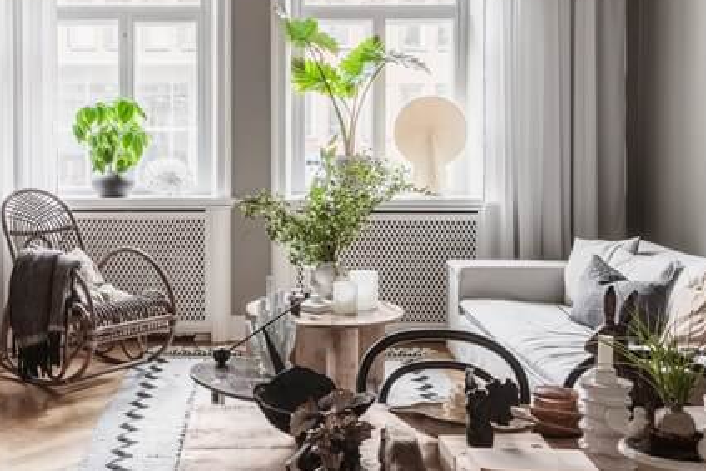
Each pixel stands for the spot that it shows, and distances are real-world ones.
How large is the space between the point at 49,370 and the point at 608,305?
10.4 feet

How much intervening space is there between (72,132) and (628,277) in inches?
130

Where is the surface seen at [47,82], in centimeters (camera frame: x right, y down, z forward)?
(-180, -90, 520)

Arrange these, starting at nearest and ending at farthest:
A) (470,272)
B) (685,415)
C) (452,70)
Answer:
(685,415) → (470,272) → (452,70)

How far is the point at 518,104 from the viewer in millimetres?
5365

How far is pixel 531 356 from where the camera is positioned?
12.8ft

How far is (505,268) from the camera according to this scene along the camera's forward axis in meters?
4.90

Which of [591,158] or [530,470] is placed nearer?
[530,470]

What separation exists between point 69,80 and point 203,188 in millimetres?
1099

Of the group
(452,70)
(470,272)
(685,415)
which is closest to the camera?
(685,415)

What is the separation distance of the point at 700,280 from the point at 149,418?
2.34m

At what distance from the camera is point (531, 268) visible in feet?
16.1

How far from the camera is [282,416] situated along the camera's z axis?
171cm

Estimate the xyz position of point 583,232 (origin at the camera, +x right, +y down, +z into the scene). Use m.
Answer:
(1.29, -0.04, 5.46)

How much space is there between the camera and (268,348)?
2.89m

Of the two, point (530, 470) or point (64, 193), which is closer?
point (530, 470)

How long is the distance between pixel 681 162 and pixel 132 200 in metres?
3.08

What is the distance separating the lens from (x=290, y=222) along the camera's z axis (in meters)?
4.09

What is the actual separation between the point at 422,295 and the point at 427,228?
1.32ft

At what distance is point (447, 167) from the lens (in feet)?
18.8

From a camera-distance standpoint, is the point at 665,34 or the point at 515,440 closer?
the point at 515,440

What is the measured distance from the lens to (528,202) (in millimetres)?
5408

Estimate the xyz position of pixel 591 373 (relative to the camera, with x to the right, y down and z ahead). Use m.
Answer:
(0.40, 0.23, 1.68)
